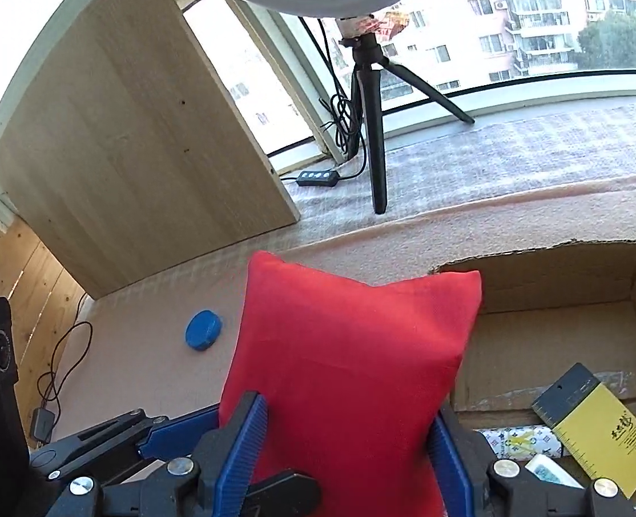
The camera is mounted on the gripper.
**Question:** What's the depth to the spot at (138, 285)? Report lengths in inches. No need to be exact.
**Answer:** About 23 inches.

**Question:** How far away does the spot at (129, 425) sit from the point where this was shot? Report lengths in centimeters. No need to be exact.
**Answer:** That's 13 centimeters.

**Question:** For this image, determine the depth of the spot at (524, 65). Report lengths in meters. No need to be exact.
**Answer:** Around 0.38 meters.

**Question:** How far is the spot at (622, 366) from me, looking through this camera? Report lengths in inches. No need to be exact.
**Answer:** Roughly 6 inches.

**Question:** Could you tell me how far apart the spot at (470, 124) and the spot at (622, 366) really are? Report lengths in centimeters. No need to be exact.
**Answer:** Around 35 centimeters, point to point.

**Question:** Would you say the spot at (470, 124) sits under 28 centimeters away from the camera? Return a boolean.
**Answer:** False

